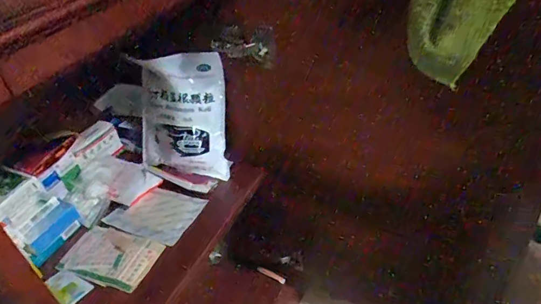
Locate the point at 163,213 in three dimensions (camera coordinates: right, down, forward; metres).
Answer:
(-0.169, 0.097, 0.644)

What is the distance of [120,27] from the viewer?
672 mm

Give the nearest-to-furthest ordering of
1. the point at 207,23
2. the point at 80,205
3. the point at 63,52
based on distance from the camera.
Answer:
the point at 207,23
the point at 80,205
the point at 63,52

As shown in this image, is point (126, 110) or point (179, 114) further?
point (126, 110)

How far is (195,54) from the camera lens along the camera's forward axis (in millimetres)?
648

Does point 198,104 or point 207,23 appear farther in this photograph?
point 198,104

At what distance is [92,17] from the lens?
67.2cm

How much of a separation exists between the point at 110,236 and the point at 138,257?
2.81 inches

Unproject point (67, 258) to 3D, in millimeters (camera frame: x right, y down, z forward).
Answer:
(-294, 155, 592)

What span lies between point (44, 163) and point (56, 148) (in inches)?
1.24

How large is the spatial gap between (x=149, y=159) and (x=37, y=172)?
178 millimetres

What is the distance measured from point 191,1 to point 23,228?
397 millimetres

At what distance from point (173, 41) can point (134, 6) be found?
0.251ft

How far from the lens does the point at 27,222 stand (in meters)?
0.578

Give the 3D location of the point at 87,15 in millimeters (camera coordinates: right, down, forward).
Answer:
(-303, -224, 674)

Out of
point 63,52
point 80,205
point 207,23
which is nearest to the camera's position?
point 207,23

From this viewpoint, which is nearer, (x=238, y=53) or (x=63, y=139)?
(x=238, y=53)

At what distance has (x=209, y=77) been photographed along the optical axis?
2.157ft

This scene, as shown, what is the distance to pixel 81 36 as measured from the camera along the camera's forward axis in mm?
700

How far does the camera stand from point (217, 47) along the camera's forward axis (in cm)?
61.6

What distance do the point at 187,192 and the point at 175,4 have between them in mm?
295

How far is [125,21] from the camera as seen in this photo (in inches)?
25.95

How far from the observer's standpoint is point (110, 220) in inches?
25.08
